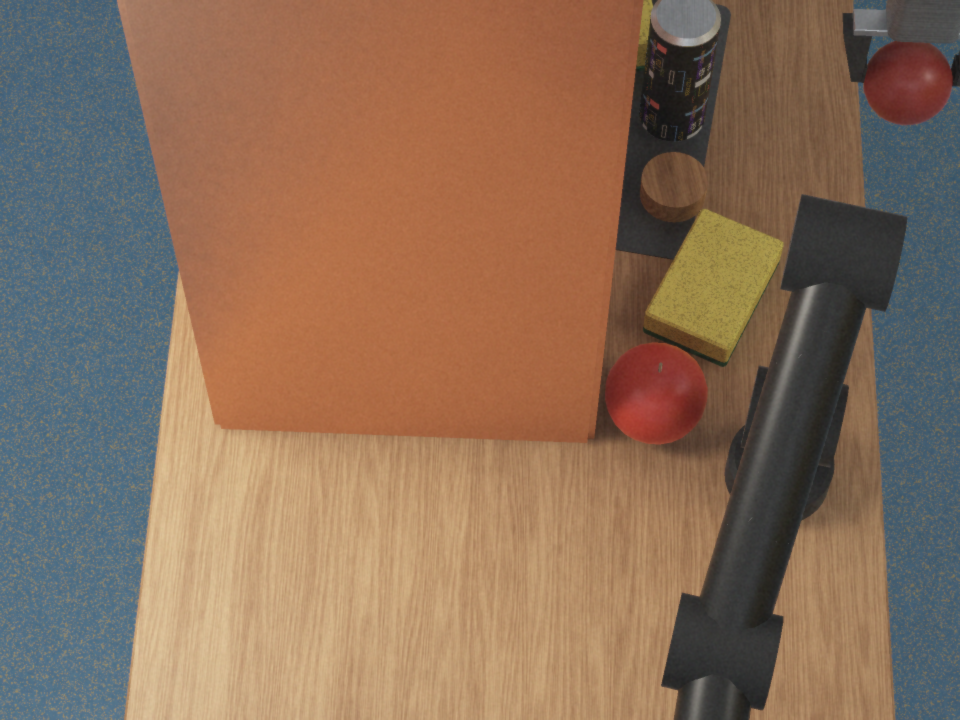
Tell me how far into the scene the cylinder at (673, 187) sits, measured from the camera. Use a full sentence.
The distance from the camera to the cylinder at (673, 187) is 1.67 metres.
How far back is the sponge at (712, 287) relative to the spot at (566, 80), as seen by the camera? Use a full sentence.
Seen from the camera, the sponge at (712, 287) lies further off than the spot at (566, 80) by about 0.43 metres.
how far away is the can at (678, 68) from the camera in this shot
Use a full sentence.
Judging by eye, the can at (678, 68) is 1.63 metres from the camera.
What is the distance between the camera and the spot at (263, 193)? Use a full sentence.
Seen from the camera, the spot at (263, 193) lies at a depth of 1.31 metres.
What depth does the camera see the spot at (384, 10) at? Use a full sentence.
Seen from the camera, the spot at (384, 10) lies at a depth of 1.15 metres.
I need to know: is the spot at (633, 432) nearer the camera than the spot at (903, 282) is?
yes
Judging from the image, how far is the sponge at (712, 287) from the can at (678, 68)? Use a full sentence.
Going straight from the sponge at (712, 287) to the can at (678, 68) covers 0.17 metres.
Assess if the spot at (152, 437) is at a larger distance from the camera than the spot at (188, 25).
yes
